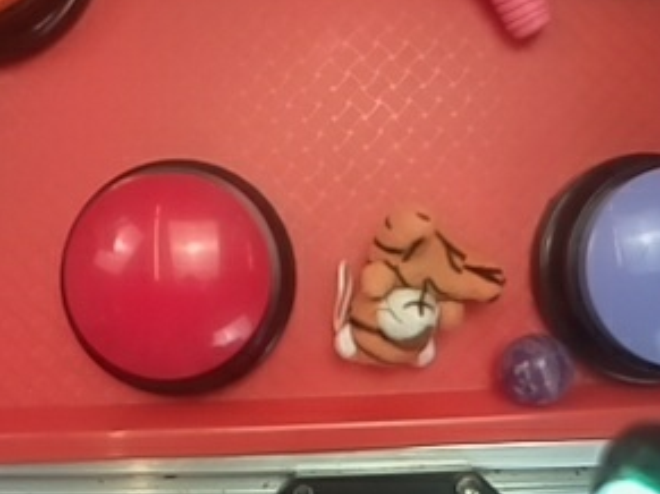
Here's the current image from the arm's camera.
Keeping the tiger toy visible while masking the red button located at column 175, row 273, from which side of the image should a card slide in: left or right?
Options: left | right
left
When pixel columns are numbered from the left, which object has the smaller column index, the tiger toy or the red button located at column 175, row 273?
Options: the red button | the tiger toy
the red button
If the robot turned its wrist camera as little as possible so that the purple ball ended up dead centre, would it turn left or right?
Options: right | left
right
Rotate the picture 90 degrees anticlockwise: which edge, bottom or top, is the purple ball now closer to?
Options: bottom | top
top
